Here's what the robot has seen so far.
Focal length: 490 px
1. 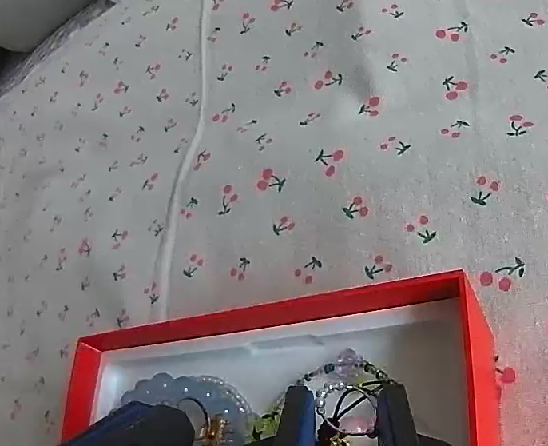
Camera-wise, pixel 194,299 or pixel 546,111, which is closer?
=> Pixel 546,111
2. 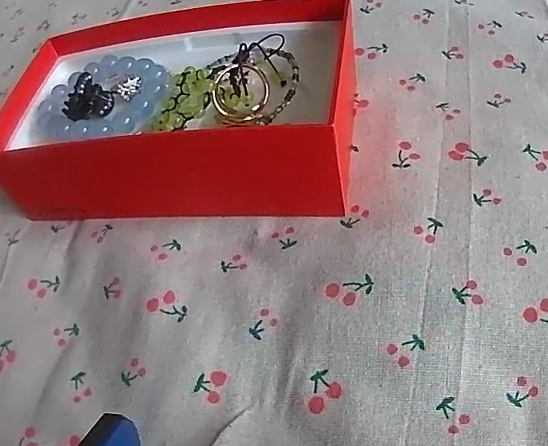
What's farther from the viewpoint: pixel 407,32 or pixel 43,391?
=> Pixel 407,32
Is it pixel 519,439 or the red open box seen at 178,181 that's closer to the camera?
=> Pixel 519,439
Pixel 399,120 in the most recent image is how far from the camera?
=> About 24.0 cm
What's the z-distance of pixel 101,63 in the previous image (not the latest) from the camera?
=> About 42.3 cm
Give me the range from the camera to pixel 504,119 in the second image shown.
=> About 22.6 cm
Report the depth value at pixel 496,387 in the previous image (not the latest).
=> About 15.9 cm
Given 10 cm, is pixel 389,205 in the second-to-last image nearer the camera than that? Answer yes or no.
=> No
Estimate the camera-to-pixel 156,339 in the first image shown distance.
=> About 20.4 cm
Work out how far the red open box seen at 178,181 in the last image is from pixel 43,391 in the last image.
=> About 11.3 cm
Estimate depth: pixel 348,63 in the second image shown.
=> About 21.5 cm
